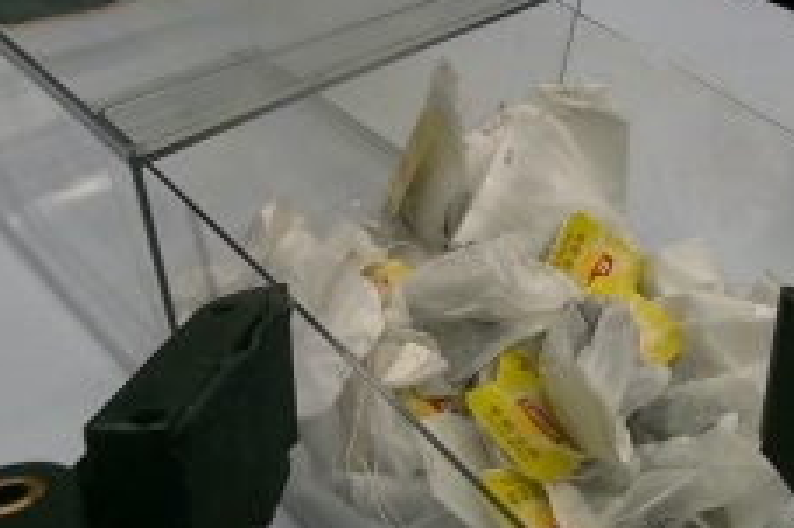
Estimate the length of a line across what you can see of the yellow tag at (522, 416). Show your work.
Physical size ≈ 3.0 cm
Edge pixels: (494, 378), (565, 473)
Apparent size = sqrt((565 - 494)^2 + (473 - 378)^2) = 119 px
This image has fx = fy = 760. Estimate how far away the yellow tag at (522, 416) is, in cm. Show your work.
Distance = focal length * physical size / apparent size = 760 * 3.0 / 119 = 19.2 cm
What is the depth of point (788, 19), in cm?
50.3
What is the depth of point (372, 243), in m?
0.23
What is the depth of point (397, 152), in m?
0.26
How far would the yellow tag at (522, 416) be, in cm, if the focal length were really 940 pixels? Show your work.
Distance = focal length * physical size / apparent size = 940 * 3.0 / 119 = 23.7 cm
